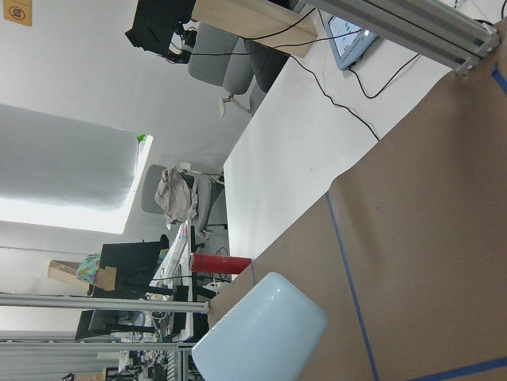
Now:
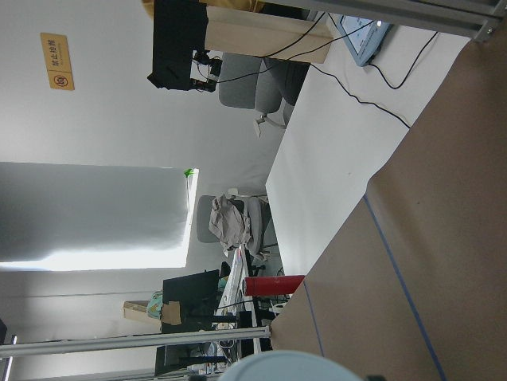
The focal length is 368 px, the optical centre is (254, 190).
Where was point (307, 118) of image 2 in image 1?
[278, 108]
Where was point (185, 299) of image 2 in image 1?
[123, 266]
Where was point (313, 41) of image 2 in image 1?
[299, 34]
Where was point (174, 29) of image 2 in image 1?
out of view
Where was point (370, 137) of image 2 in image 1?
[338, 139]
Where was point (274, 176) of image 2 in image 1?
[234, 158]
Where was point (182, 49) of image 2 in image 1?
[168, 12]
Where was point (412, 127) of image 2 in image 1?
[383, 138]
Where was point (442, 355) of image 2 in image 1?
[375, 345]
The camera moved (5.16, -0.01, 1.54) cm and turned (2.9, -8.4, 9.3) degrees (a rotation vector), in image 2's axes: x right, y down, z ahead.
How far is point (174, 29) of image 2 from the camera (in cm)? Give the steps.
Same point in image 1: out of view, so can't triangulate
Depth by eye: about 106.1 cm
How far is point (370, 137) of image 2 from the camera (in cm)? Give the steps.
Same point in image 1: (338, 139)
Lens distortion: small
With the camera's turn undone = (338, 139) rotated by (-2.9, 8.4, -9.3) degrees = (388, 138)
Parallax in x = 388 - 370 = 18 px
Pixels from centre = 388 - 254 = 134 px
Depth = (focal length * move right - pixels from centre * move ahead) / parallax = (368 * 5.16 - 134 * 1.54) / 18 = (1898.88 - 206.36) / 18 = 1692.52 / 18 = 94.0 cm
